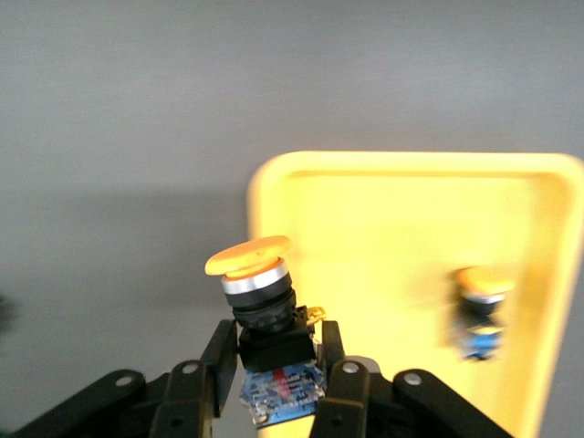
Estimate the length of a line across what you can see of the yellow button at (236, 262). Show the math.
Physical size ≈ 3.9 cm
Endpoints: (206, 273), (291, 244)
Size in pixels = √((291 - 206)² + (273 - 244)²) = 90 px
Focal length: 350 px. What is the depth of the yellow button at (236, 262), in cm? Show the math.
Distance from the camera = focal length × physical size / size in pixels = 350 × 3.9 / 90 = 15.2 cm
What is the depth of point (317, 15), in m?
0.271
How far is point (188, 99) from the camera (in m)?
0.293
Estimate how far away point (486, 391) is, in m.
0.362
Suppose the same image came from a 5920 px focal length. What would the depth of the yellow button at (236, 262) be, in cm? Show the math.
Distance from the camera = focal length × physical size / size in pixels = 5920 × 3.9 / 90 = 256.5 cm
